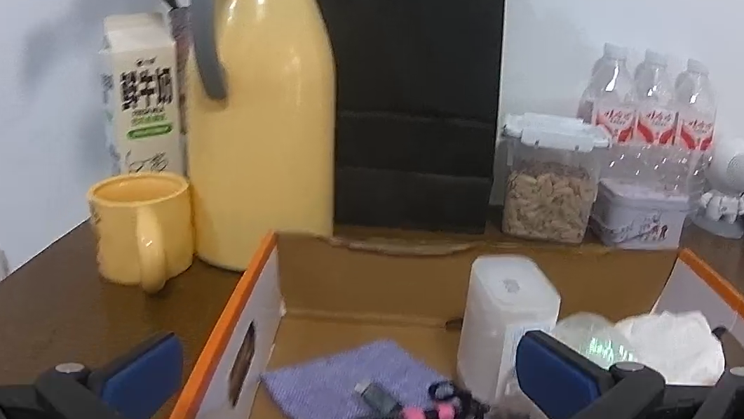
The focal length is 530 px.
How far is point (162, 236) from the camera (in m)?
0.431
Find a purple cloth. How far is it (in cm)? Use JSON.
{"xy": [317, 394], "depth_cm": 30.2}
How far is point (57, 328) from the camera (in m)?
0.362
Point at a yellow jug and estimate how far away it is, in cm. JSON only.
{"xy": [262, 62], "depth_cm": 42.3}
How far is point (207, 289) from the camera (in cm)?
44.2
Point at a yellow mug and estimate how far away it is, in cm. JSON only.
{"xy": [141, 214], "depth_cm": 40.8}
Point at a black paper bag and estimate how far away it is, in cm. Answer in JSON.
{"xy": [410, 8], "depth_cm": 53.0}
